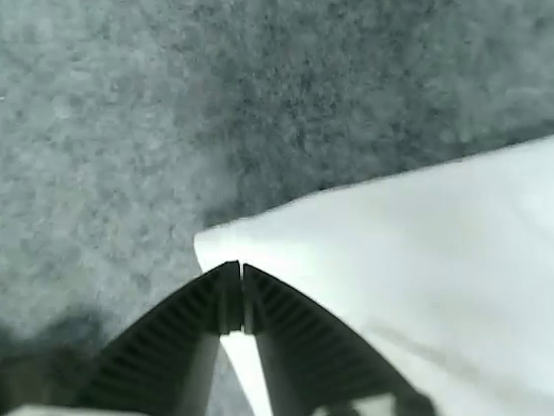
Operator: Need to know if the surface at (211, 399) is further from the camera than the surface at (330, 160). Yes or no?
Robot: Yes.
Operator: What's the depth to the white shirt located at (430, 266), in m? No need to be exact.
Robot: About 0.16 metres.
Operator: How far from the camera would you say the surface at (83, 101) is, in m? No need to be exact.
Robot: About 0.15 metres.
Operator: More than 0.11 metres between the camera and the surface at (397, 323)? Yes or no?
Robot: Yes.
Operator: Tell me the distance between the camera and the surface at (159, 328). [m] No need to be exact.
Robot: About 0.10 metres.
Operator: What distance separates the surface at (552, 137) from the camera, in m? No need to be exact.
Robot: About 0.14 metres.
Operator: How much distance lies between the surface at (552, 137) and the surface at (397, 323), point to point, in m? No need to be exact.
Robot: About 0.08 metres.
